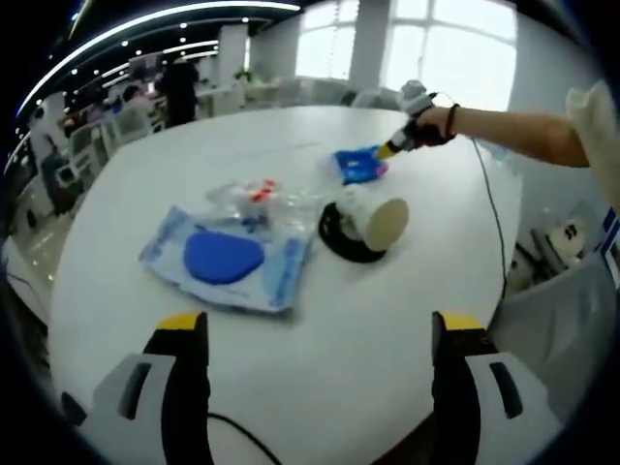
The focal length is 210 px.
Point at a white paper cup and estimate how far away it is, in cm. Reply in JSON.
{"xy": [380, 218], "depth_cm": 22.4}
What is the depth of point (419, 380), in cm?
14.1
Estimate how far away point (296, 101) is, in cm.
227.7
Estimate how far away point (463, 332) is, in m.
0.071
